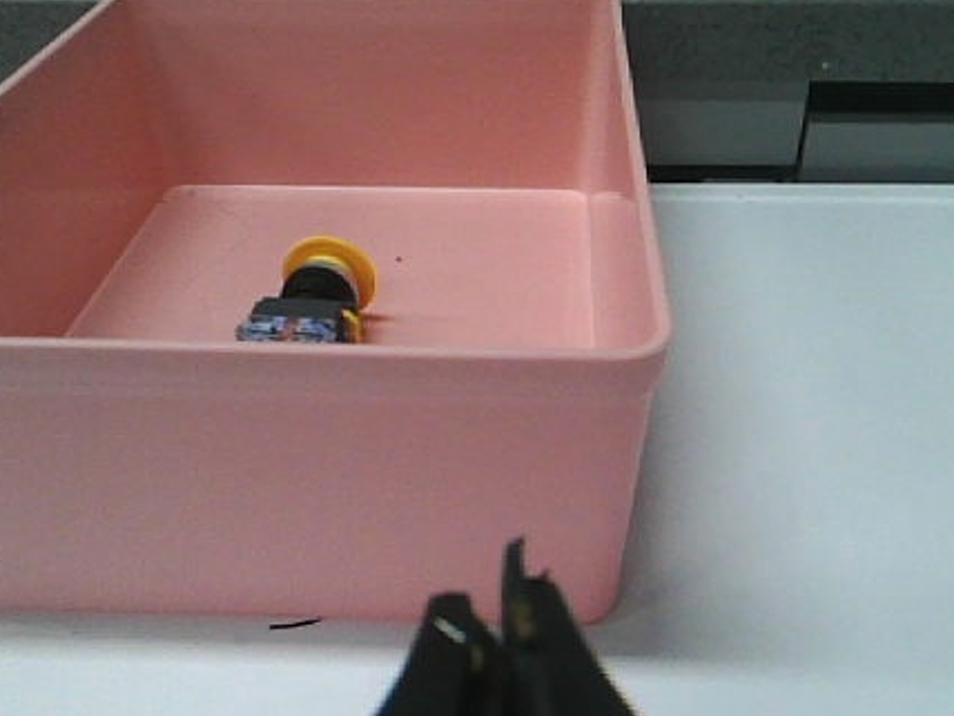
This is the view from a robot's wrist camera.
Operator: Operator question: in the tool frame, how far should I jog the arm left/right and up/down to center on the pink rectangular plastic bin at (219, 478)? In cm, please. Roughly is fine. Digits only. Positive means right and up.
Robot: (-7, -6)
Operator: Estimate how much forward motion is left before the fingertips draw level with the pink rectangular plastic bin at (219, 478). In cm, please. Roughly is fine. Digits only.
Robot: 16
